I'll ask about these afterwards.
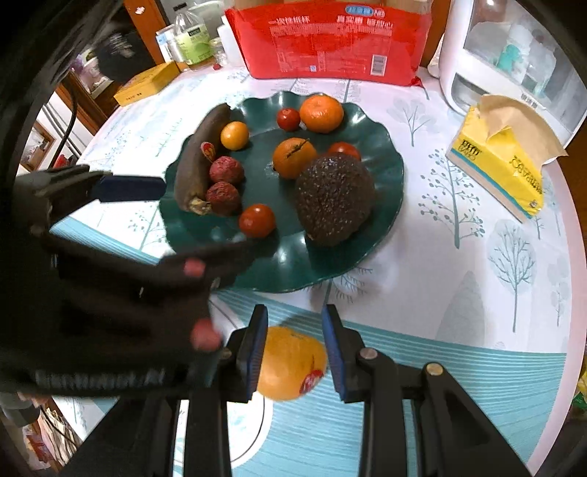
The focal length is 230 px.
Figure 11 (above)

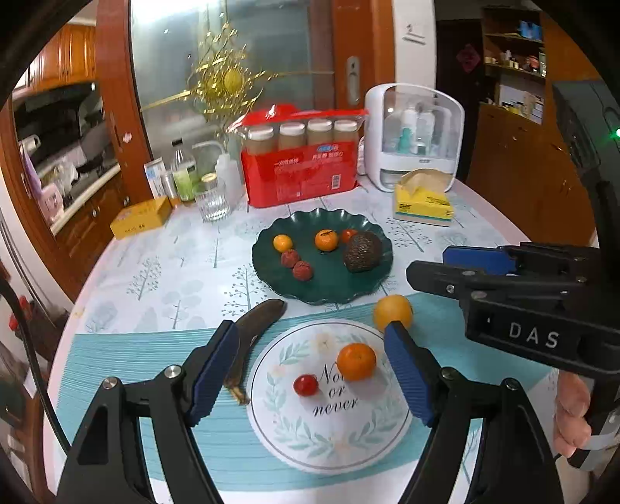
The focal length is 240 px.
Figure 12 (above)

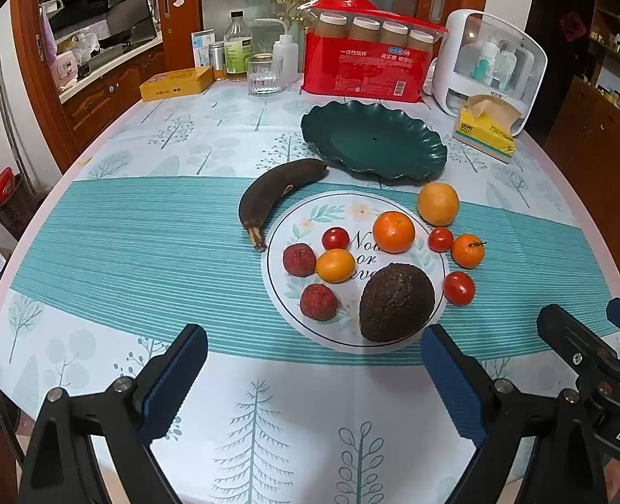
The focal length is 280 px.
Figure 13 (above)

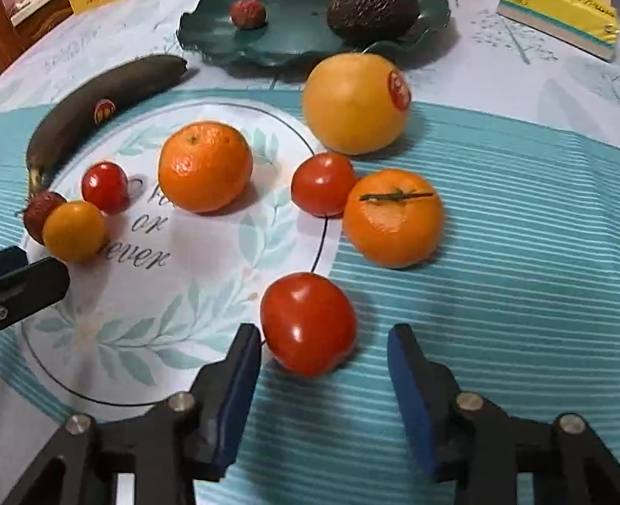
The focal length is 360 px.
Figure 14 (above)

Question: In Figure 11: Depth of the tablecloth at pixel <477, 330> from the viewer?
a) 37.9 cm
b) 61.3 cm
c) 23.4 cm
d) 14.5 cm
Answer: d

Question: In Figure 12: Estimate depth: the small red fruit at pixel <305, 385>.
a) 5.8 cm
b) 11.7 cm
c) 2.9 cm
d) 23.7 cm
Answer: d

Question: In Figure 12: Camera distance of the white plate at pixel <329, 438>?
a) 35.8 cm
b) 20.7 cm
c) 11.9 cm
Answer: b

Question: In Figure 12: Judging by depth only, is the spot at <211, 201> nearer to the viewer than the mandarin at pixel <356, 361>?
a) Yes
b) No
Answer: b

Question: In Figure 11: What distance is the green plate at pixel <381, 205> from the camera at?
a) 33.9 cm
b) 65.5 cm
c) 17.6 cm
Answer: c

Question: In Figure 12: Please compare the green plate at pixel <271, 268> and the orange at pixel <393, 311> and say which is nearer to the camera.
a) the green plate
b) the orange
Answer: b

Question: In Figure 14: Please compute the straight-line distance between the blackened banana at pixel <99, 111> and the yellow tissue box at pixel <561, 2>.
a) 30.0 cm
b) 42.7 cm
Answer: b

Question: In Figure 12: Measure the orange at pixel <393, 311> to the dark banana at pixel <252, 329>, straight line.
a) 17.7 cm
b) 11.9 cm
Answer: a

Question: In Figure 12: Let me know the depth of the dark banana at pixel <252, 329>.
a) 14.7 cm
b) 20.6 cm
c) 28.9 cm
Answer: c

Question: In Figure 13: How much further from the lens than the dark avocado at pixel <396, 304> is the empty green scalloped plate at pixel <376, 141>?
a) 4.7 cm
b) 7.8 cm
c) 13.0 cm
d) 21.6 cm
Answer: d

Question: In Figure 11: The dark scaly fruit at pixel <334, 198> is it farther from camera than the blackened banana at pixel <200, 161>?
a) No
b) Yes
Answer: a

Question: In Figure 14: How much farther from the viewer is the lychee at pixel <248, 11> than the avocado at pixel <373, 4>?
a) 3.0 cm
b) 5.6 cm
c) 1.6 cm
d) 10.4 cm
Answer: b

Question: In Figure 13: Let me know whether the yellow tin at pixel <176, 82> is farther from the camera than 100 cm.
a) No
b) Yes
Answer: a

